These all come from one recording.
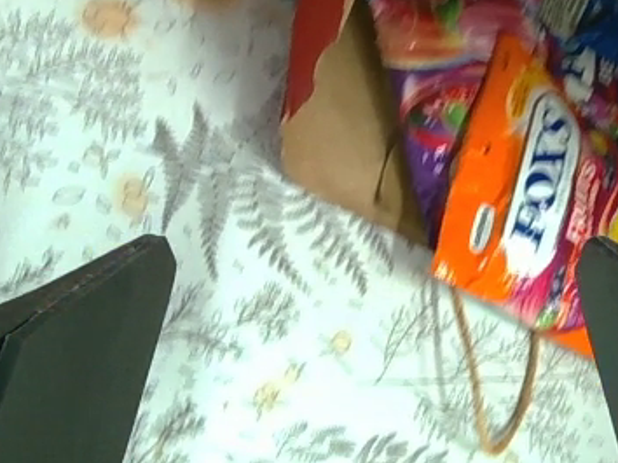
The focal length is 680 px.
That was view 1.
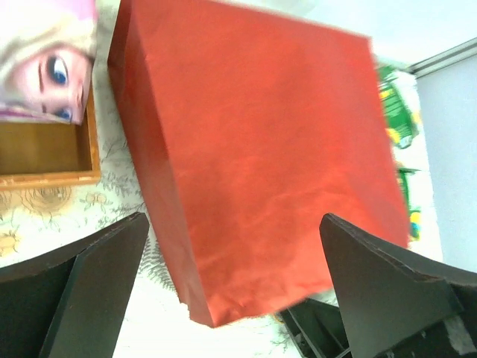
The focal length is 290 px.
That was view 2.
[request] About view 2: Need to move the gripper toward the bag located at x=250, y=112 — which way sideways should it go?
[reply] right
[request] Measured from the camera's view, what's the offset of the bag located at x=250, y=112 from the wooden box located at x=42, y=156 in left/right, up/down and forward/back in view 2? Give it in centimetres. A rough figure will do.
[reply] 20 right, 3 up, 4 back
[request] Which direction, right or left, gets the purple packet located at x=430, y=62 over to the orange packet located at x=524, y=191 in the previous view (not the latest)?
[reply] right
